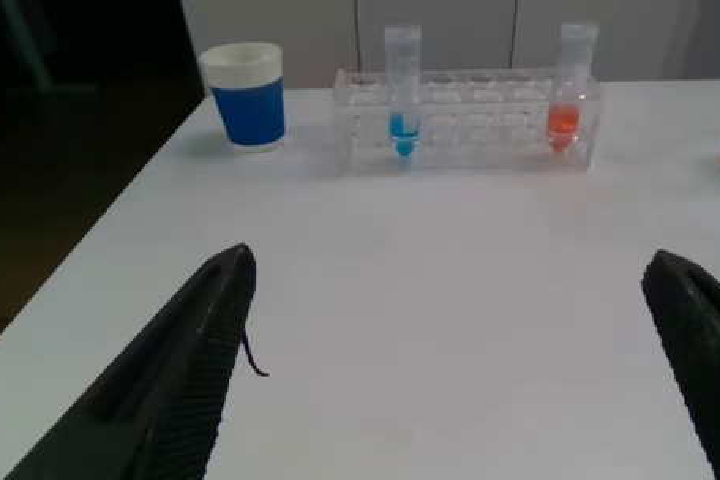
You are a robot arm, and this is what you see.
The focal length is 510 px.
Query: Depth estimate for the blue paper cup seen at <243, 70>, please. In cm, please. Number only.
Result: 46.8
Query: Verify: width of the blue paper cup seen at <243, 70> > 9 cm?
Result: No.
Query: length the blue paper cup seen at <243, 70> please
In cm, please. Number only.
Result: 10.7
